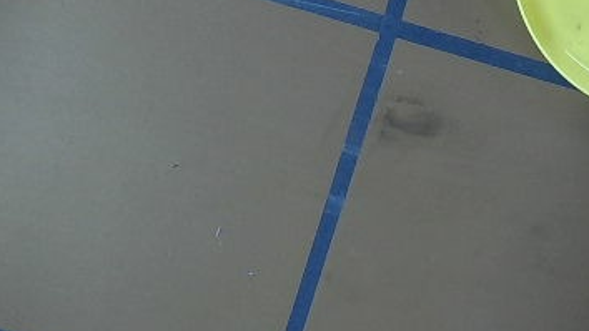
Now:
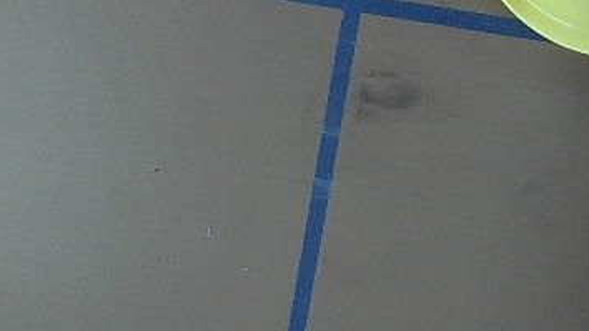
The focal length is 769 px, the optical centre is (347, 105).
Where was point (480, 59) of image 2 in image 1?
[506, 98]
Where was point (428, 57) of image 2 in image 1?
[456, 89]
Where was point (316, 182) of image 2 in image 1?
[330, 197]
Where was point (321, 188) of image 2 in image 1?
[334, 204]
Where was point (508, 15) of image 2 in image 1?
[540, 59]
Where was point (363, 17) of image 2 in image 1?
[398, 42]
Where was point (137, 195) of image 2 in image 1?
[153, 188]
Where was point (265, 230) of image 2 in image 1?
[273, 238]
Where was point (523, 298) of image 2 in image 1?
out of view
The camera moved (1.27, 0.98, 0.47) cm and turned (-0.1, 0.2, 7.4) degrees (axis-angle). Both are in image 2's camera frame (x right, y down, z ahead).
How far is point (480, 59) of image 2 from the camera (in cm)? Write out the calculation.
Same point in image 1: (506, 98)
Lens distortion: small
Without the rotation = (506, 98) rotated by (0.1, -0.2, -7.4) degrees = (501, 76)
Shift in x = 501 - 480 = 21 px
Pixels from centre = 501 - 347 = 154 px
Depth = (focal length × move right - pixels from centre × move ahead) / shift = (769 × 1.27 - 154 × 0.47) / 21 = (976.63 - 72.38) / 21 = 904.25 / 21 = 43.1 cm
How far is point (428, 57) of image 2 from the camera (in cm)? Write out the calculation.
Same point in image 1: (456, 89)
Lens distortion: small
Without the rotation = (456, 89) rotated by (0.1, -0.2, -7.4) degrees = (450, 74)
Shift in x = 450 - 428 = 22 px
Pixels from centre = 450 - 347 = 103 px
Depth = (focal length × move right - pixels from centre × move ahead) / shift = (769 × 1.27 - 103 × 0.47) / 22 = (976.63 - 48.41) / 22 = 928.22 / 22 = 42.2 cm
